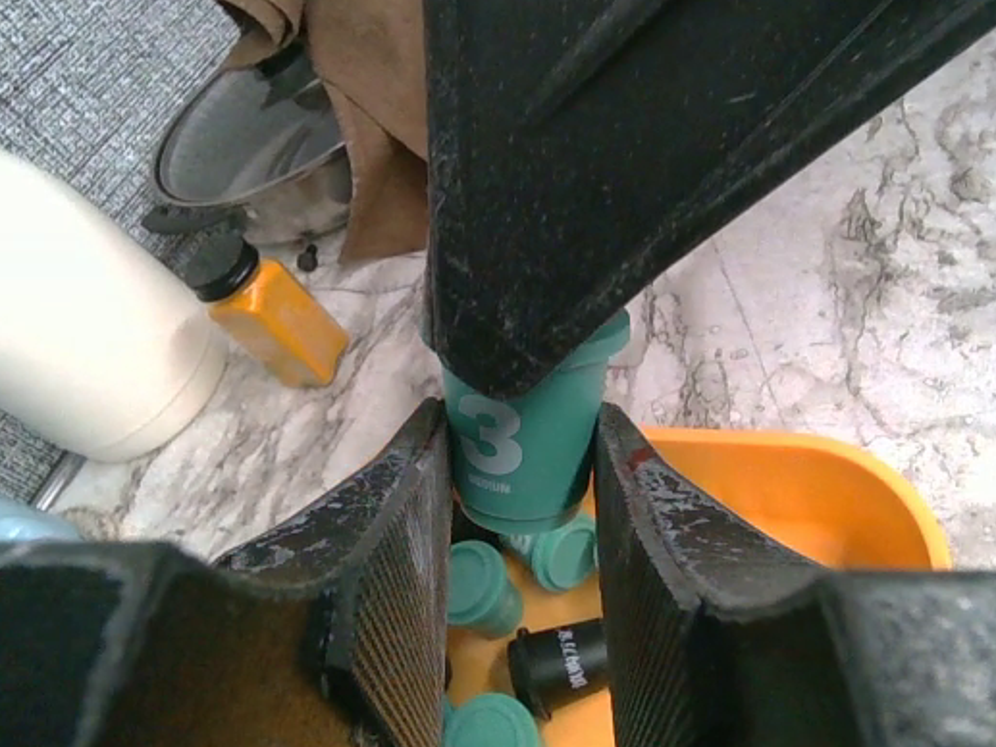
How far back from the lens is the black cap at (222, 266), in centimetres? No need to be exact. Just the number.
42
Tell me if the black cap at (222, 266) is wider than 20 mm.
yes
